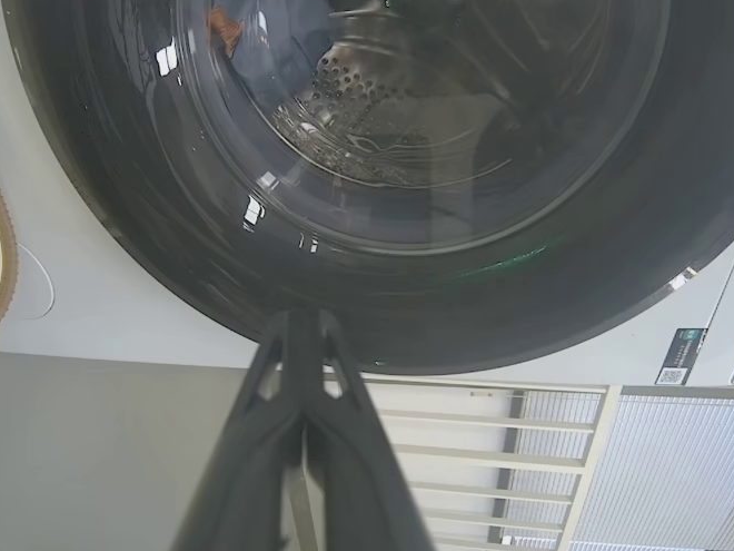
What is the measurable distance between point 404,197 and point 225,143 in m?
0.140

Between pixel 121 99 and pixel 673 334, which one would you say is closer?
pixel 121 99

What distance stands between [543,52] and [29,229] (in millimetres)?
425

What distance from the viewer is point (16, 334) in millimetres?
522

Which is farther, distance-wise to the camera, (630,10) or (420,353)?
(420,353)

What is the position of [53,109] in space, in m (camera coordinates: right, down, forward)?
(-0.202, -0.106, 0.325)

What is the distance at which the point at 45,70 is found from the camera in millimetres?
312

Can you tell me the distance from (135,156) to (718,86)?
352 mm

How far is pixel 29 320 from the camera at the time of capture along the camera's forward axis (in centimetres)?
50.7

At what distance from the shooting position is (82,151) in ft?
1.106

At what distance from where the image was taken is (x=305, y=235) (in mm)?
403

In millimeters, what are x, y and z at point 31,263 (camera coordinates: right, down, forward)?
(-300, -10, 461)

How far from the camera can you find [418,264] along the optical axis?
1.303 feet

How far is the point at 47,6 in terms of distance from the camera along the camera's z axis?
0.952 feet

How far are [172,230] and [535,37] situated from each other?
10.75 inches

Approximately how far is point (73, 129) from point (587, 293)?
1.179ft

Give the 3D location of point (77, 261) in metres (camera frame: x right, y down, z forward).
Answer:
(-0.253, -0.012, 0.455)

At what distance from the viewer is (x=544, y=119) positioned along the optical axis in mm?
365

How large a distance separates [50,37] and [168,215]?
0.436ft

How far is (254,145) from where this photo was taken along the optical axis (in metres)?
0.400
